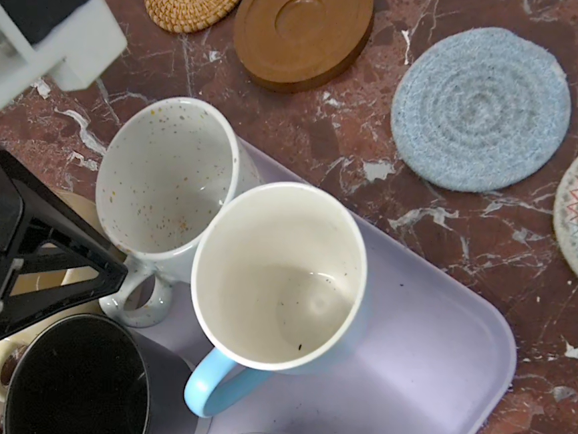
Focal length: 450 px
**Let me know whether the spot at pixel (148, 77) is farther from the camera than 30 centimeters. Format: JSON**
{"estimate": true}

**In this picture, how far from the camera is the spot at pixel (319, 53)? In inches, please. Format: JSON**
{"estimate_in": 14.4}

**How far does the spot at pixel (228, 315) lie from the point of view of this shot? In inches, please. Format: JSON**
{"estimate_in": 9.0}

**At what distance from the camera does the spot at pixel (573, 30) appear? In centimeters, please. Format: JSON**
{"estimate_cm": 33.2}

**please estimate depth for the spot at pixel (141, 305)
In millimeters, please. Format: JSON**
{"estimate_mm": 321}

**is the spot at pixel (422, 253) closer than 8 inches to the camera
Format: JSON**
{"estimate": false}

